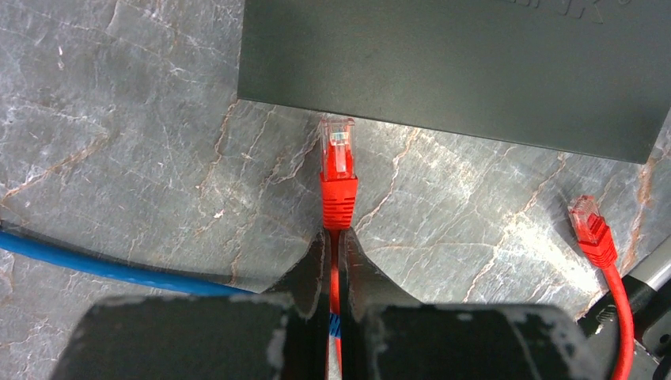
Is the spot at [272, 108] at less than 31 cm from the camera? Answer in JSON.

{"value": true}

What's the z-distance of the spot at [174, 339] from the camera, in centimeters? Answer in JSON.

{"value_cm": 3.1}

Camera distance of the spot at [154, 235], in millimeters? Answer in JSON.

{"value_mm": 142}

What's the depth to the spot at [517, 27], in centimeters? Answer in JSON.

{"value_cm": 11.2}

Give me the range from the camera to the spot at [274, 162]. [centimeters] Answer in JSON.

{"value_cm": 14.0}

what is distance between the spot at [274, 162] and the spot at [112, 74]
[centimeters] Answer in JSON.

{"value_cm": 6.5}

